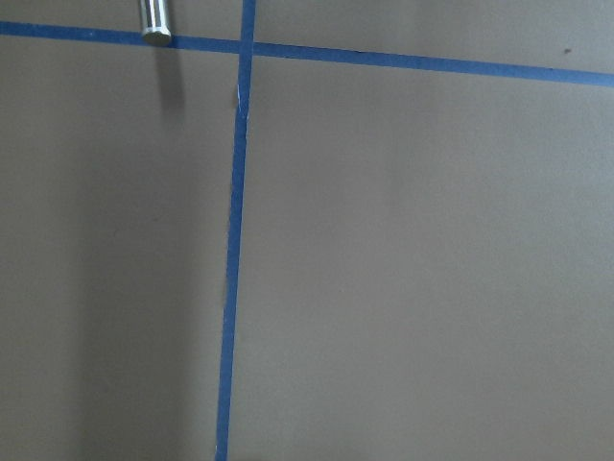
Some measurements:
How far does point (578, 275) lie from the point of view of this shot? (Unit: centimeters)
around 37.2 centimeters
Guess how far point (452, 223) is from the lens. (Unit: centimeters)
around 36.4 centimeters
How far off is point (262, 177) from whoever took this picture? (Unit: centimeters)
around 35.3 centimeters
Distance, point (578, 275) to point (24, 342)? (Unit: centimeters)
around 45.3 centimeters
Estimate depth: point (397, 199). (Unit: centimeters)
around 36.0 centimeters
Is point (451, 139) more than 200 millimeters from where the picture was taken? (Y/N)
Y
